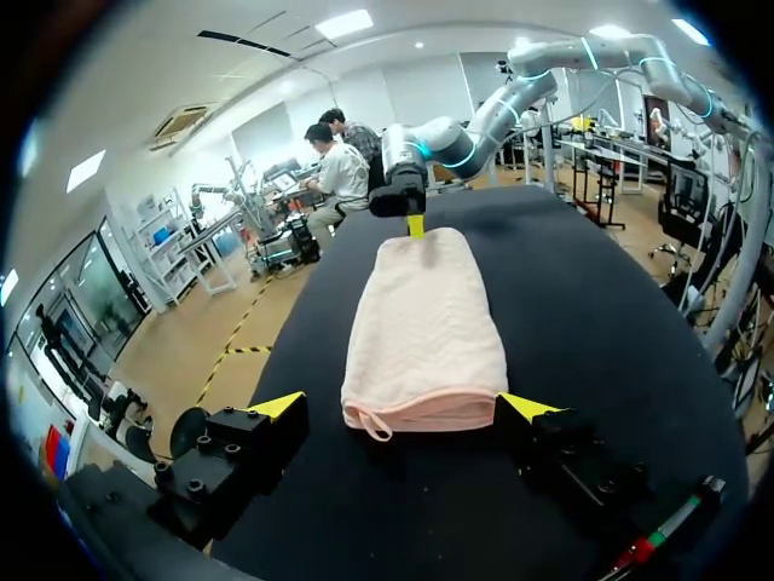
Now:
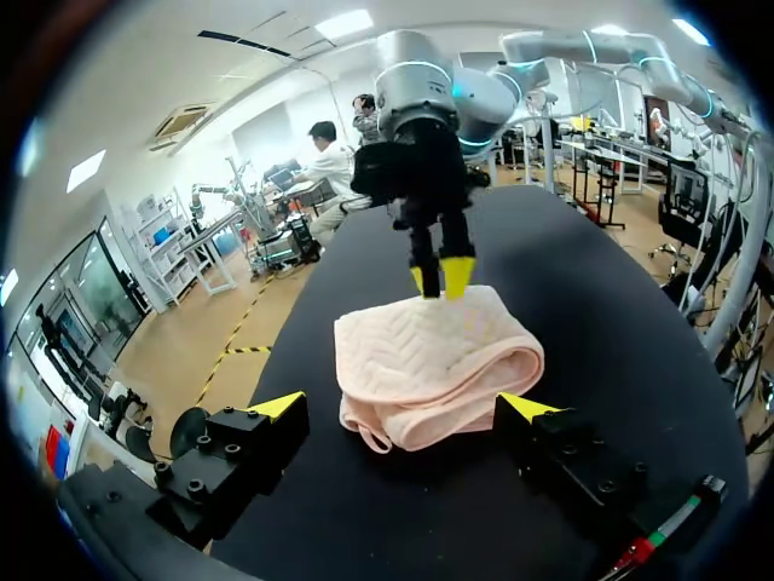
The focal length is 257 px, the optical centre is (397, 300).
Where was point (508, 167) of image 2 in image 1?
[508, 167]
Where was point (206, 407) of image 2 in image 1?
[206, 407]
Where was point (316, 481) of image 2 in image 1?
[316, 480]
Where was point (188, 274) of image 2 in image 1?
[188, 274]
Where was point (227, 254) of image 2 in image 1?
[227, 254]
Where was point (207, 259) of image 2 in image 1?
[207, 259]
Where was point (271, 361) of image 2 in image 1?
[271, 361]
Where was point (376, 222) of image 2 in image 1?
[373, 223]
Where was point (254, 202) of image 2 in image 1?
[254, 202]
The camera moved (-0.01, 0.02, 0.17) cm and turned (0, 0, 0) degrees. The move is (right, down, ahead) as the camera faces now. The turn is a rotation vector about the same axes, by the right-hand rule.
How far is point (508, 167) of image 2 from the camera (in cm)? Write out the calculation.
In image 1: (508, 167)
Lens distortion: too large to triangulate
Depth by eye ≈ 379.7 cm
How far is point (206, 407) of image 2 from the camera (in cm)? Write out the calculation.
In image 1: (206, 407)
Lens distortion: too large to triangulate
Depth by eye ≈ 125.1 cm
